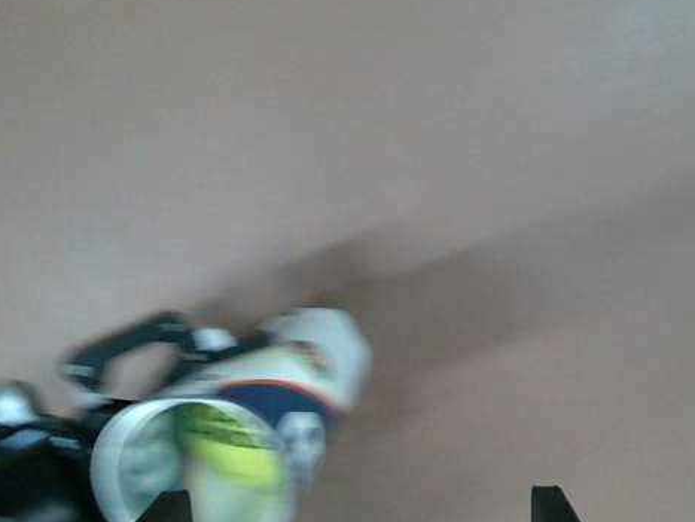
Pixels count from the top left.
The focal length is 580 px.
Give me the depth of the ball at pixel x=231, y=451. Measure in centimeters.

roughly 26.0 centimeters

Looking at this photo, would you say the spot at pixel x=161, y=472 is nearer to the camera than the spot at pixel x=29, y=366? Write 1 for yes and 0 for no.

1

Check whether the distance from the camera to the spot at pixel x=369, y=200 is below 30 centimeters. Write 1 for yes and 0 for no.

0

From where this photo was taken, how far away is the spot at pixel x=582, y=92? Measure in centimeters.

roughly 36.1 centimeters

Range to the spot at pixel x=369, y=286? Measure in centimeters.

roughly 41.7 centimeters

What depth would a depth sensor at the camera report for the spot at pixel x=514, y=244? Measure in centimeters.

roughly 38.9 centimeters

